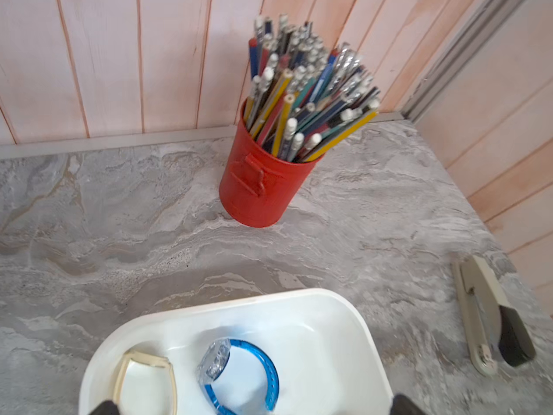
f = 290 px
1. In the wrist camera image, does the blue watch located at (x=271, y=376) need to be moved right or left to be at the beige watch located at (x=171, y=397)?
left
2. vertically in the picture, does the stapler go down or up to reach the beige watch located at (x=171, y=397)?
down
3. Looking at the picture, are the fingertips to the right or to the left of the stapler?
left
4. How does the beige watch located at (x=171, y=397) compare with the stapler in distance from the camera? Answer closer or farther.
closer
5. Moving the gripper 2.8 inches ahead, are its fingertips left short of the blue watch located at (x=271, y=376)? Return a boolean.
True
